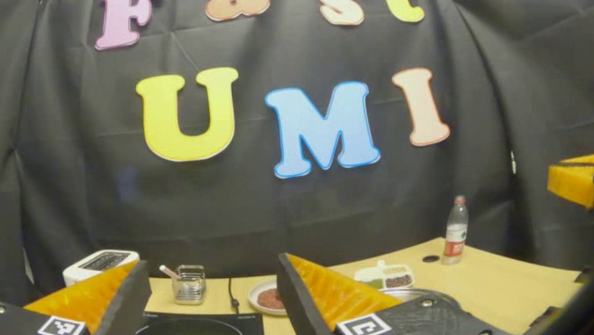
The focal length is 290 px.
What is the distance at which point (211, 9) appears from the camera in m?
0.976

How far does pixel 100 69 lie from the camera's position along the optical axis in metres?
0.854

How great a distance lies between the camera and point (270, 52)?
1002 millimetres

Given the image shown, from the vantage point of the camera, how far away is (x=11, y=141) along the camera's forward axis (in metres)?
0.685

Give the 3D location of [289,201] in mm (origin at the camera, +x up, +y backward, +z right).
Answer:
(-133, -987, -21)

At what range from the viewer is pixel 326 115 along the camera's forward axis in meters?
1.027

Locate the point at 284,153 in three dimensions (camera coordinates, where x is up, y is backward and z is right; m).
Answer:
(0.052, -0.987, -0.043)

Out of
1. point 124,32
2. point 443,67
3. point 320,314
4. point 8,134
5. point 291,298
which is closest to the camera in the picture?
point 320,314

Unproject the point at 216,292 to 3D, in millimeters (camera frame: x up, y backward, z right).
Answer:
(-460, -821, -220)

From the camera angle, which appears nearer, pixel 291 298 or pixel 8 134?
pixel 291 298

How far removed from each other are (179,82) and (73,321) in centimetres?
100.0

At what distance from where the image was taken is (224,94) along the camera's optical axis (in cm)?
94.8

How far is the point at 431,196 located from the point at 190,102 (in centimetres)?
101.2

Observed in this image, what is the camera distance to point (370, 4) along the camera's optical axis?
3.676 ft

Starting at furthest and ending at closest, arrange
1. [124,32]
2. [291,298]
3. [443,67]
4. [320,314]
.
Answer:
[443,67], [124,32], [291,298], [320,314]

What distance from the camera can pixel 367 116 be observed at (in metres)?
1.053

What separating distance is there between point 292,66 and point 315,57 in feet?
0.344

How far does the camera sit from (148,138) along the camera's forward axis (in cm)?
88.4

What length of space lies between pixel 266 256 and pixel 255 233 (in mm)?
108

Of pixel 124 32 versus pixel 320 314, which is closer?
pixel 320 314

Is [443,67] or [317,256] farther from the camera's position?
[443,67]

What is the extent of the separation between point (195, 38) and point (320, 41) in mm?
501

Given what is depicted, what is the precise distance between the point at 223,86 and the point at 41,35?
927 mm
